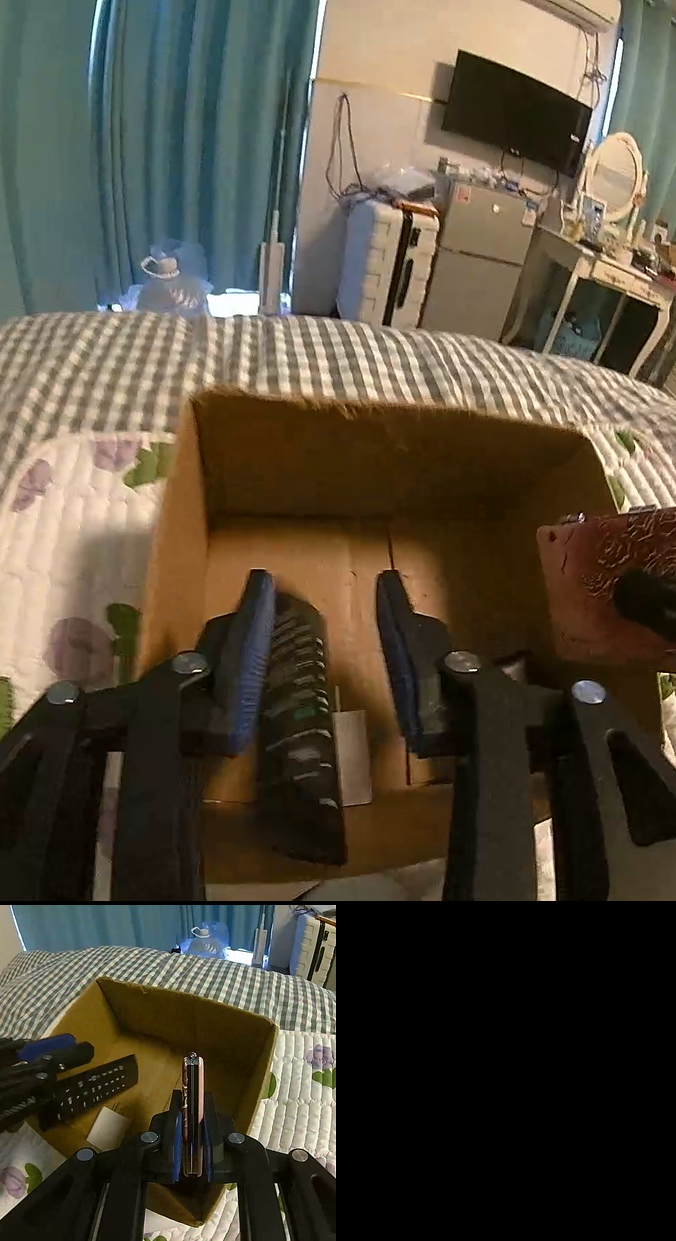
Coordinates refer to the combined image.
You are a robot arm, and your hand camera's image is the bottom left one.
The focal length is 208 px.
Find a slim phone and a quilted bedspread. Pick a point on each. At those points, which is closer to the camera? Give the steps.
Slim phone: at (192, 1106), depth ≈ 9.5 cm
Quilted bedspread: at (327, 1103), depth ≈ 20.5 cm
Comparison: 9.5 < 20.5
Closer: slim phone
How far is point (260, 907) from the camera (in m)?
1.57
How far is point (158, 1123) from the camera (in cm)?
8.6
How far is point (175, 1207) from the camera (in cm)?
11.9
